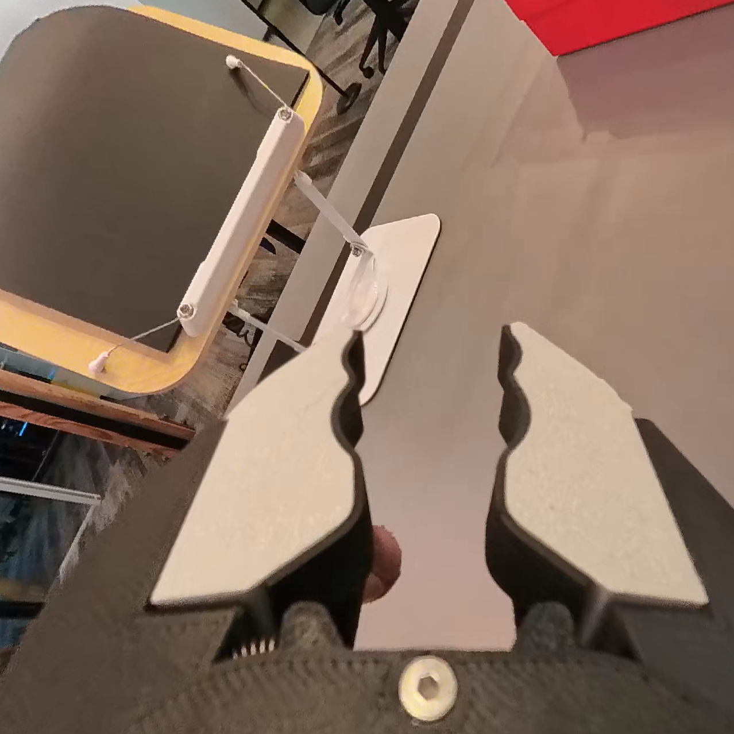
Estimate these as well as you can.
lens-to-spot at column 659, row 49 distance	340 mm.
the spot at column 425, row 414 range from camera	393 mm.
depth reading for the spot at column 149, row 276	417 mm.
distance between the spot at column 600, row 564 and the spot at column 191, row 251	413 mm.
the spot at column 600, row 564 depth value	61 mm.
